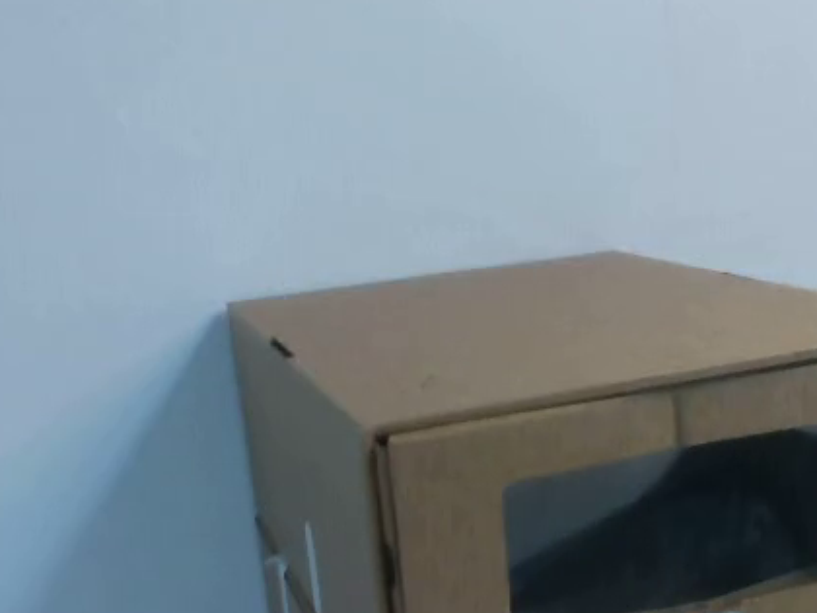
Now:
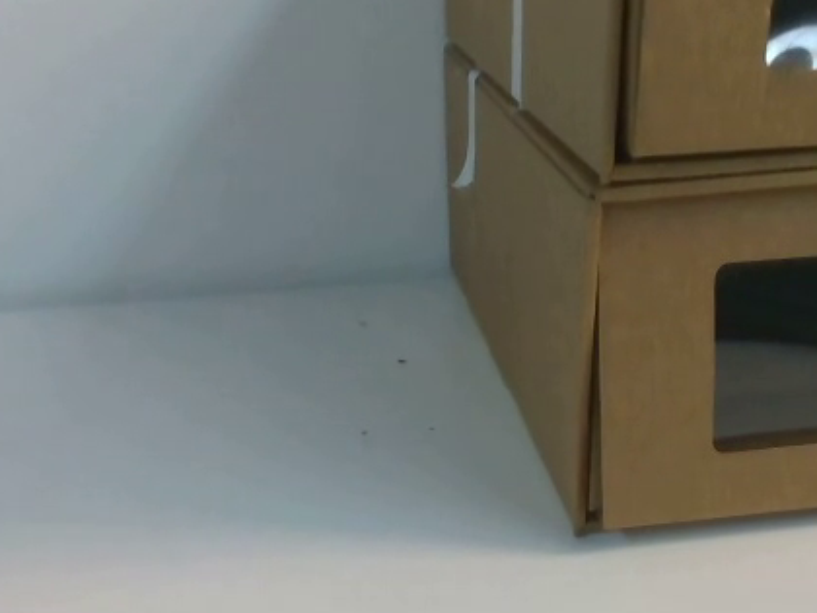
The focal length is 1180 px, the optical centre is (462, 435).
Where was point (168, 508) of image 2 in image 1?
out of view
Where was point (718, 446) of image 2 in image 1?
out of view
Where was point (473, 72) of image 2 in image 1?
[281, 561]
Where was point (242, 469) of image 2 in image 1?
out of view
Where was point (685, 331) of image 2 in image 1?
out of view
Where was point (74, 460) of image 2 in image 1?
out of view
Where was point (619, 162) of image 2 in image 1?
out of view
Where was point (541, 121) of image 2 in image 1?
out of view
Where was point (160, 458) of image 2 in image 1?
out of view
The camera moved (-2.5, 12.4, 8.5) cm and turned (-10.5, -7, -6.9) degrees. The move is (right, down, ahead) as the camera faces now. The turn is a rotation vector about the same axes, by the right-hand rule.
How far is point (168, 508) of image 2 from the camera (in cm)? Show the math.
Match in image 1: out of view, so can't triangulate
Estimated depth ≈ 49.2 cm
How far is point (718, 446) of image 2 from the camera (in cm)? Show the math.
Match in image 1: out of view, so can't triangulate
Estimated depth ≈ 45.8 cm
